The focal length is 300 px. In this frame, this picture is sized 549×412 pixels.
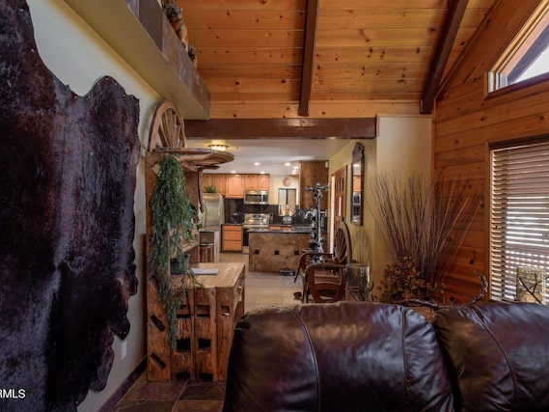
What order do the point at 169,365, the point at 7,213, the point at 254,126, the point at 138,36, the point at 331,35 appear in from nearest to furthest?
1. the point at 7,213
2. the point at 138,36
3. the point at 169,365
4. the point at 331,35
5. the point at 254,126

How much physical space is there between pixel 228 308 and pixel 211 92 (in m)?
2.21

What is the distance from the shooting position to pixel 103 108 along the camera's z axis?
66.5 inches

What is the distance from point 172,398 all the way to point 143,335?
0.54 metres

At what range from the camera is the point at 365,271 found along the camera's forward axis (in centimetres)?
236

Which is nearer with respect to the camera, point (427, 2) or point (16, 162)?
point (16, 162)

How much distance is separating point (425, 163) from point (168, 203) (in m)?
2.67

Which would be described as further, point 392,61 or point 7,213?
point 392,61

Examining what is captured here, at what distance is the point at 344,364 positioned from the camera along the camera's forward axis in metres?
1.01

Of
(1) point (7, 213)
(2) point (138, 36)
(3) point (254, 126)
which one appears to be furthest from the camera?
(3) point (254, 126)

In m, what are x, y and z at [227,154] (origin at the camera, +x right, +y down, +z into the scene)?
(-0.37, -0.40, 2.32)

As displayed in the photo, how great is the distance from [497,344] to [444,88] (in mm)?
2682

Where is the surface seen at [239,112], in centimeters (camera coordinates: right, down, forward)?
(-38, -102, 325)

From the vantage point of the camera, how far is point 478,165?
2.66m

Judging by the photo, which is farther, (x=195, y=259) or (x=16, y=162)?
(x=195, y=259)

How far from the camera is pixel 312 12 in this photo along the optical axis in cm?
235

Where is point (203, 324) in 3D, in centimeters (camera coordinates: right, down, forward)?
(-54, 89, 221)

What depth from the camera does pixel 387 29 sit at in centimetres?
265

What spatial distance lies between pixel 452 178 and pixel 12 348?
3329 millimetres

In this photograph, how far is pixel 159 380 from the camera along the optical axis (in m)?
2.21

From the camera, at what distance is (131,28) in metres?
1.57

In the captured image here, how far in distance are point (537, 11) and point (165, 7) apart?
273 centimetres

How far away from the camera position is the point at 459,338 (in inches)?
44.6
